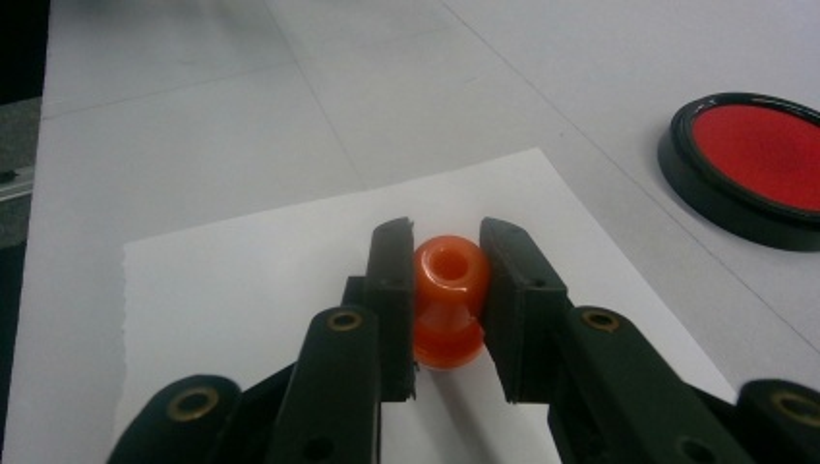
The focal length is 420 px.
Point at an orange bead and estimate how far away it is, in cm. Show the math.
Pixel: (451, 263)
Edges: (451, 236), (451, 368)
Span in pixels = 368 − 236 = 132 px
True span ≈ 3.1 cm
Distance = focal length × true span ÷ span in pixels = 420 × 3.1 ÷ 132 = 9.9 cm
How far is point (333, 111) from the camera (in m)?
0.17
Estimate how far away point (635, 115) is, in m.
0.18
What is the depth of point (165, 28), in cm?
21.2
